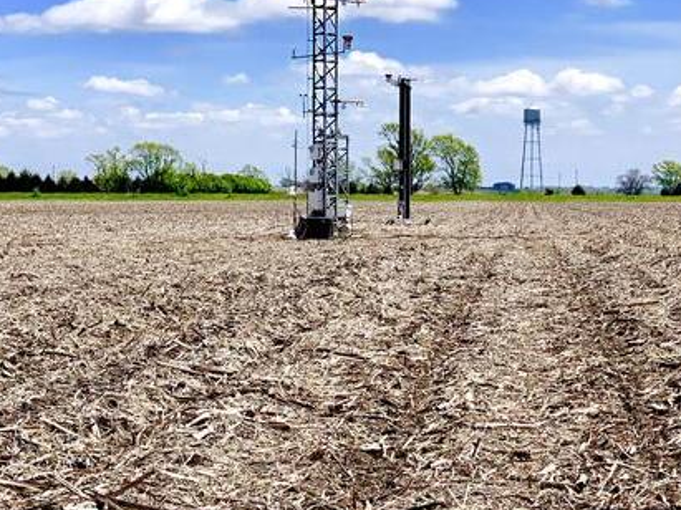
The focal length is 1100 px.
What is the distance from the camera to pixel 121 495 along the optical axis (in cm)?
756

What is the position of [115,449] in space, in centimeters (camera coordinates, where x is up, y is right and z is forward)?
(-154, -179, 873)

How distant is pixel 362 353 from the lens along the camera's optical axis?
1294cm

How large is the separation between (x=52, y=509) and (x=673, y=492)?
422 cm

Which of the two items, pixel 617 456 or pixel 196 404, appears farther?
pixel 196 404

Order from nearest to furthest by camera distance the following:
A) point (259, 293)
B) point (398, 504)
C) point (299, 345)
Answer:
point (398, 504) < point (299, 345) < point (259, 293)

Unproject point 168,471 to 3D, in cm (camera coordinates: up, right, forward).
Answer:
(-160, -128, 816)

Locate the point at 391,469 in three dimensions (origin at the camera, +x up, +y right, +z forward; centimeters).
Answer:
(-160, 38, 825)

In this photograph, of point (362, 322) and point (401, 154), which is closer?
point (362, 322)

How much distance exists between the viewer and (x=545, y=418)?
31.9 ft

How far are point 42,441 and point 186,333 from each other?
5430mm

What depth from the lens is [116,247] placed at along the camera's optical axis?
1254 inches

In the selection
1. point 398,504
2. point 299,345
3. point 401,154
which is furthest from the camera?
point 401,154

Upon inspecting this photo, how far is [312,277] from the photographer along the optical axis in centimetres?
2201

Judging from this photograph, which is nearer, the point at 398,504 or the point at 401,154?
the point at 398,504

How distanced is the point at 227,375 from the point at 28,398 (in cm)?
215

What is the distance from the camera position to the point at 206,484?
7.86m

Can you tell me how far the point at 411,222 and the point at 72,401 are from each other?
39.8m

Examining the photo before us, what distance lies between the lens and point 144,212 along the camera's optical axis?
6273 cm

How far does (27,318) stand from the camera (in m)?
15.4

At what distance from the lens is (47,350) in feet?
42.3

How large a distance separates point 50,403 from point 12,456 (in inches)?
66.6

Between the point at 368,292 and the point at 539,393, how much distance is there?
859 cm
